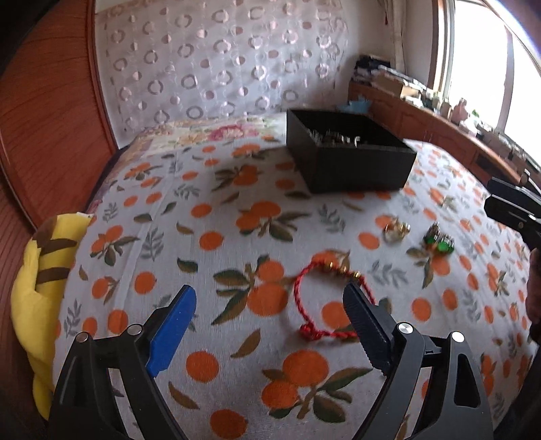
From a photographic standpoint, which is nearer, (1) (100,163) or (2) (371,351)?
(2) (371,351)

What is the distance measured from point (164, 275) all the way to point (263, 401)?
0.12 meters

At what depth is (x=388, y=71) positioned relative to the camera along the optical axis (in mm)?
1162

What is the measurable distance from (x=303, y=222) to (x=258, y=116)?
1.23 meters

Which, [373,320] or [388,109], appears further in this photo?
[388,109]

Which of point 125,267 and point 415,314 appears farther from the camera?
point 125,267

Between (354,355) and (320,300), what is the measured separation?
0.151ft

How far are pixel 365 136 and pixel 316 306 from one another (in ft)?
0.86

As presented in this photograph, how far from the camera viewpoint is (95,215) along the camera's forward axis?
19.6cm

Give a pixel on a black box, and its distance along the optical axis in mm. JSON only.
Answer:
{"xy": [348, 159], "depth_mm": 181}

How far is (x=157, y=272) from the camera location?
0.15 m

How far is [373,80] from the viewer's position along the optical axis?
142.9 cm

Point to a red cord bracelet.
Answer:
(314,298)

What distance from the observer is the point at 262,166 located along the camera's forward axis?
249 mm

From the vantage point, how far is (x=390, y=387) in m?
0.04

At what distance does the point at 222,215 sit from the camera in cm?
19.0

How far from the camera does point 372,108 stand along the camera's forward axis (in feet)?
5.02

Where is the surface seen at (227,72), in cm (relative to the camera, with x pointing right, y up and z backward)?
(-38.3, 141.0, -145.2)

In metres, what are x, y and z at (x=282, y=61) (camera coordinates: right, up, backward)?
(0.115, 1.558, -1.463)
